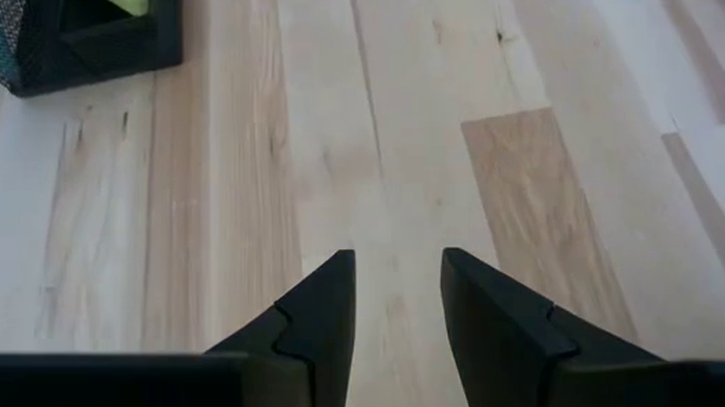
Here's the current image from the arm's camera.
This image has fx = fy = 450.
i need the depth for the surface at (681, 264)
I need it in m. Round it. 0.19 meters
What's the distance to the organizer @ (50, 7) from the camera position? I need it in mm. 234 millimeters
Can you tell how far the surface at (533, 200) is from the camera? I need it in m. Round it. 0.21 meters
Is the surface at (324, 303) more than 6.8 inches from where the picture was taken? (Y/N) N
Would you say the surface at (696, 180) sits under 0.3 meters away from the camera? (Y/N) Y
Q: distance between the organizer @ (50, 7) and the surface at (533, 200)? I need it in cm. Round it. 27 centimeters
